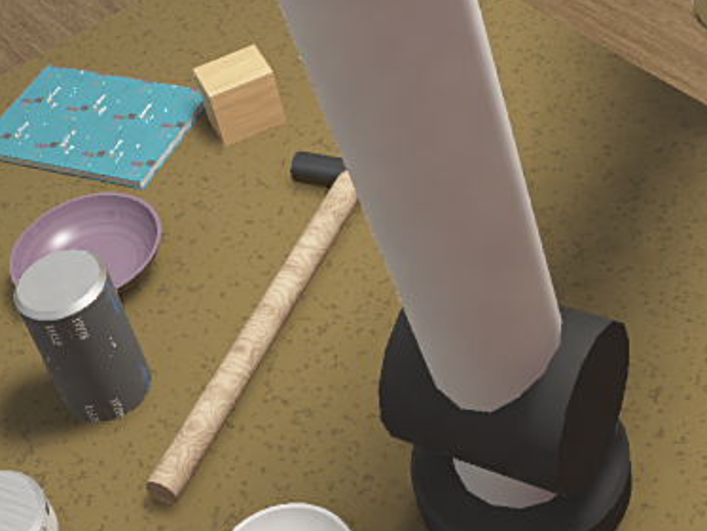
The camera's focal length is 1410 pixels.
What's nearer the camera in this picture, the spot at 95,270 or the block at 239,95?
The spot at 95,270.
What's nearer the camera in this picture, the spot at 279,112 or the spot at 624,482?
The spot at 624,482.
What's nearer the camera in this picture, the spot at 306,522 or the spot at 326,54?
The spot at 326,54.
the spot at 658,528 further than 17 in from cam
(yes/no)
Yes.
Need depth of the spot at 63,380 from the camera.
40.1 in.
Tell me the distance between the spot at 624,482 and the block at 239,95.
20.1 in.
